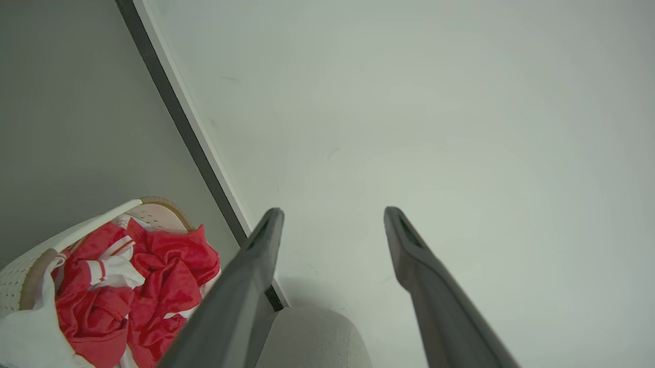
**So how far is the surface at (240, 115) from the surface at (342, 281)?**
The distance is about 22.4 in.

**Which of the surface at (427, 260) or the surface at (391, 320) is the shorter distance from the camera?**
I'd say the surface at (427, 260).

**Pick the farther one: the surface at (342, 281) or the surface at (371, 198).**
The surface at (342, 281) is farther.

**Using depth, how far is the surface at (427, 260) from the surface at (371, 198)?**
The distance is about 22.2 in.

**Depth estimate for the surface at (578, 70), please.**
Around 17.1 in.

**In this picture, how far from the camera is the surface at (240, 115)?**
Estimated at 22.9 in.

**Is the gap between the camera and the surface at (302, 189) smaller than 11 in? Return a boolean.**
False

